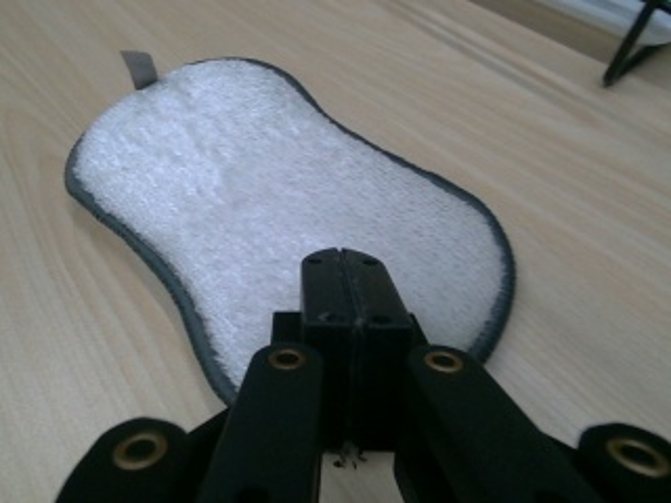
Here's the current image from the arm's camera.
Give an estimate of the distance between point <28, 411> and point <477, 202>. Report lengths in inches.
6.1
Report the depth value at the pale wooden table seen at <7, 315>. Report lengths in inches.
5.7
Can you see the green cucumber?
Nope
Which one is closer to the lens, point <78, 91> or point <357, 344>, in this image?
point <357, 344>
